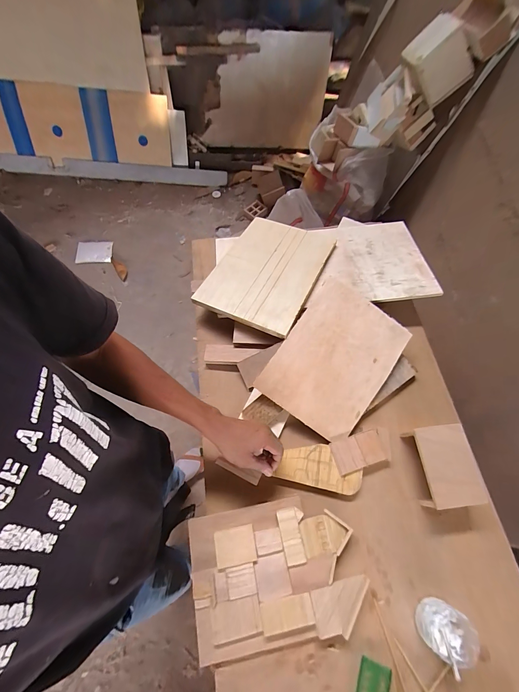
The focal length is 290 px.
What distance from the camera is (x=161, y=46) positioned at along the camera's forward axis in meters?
1.47

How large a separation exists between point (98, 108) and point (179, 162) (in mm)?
481

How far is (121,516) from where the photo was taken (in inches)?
12.78

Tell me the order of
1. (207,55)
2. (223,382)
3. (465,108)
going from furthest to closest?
(207,55), (465,108), (223,382)

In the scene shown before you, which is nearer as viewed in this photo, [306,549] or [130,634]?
[306,549]

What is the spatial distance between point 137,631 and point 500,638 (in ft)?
3.80

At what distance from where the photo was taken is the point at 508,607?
1.553 feet

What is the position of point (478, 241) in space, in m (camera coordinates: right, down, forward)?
(0.604, -0.287, 0.798)

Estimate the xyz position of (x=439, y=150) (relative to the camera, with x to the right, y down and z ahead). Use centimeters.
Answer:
(64.1, -69.7, 103.0)

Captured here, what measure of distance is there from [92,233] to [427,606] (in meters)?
2.05

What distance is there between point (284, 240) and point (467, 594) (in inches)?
30.41

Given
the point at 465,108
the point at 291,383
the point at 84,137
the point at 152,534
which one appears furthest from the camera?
the point at 84,137

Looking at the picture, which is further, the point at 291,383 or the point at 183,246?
the point at 183,246

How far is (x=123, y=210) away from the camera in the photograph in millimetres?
1774

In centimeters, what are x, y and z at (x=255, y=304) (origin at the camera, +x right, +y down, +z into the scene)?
(-0.9, -8.9, 61.8)

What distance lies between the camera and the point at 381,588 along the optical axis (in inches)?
19.02

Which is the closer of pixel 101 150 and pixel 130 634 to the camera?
pixel 130 634

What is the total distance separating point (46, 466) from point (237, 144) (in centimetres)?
233.5

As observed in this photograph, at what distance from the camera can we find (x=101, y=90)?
1.58 metres

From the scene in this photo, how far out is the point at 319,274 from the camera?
0.68 meters

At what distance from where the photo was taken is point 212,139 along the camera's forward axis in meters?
2.01

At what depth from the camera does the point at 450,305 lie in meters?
0.86

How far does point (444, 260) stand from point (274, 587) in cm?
95.5
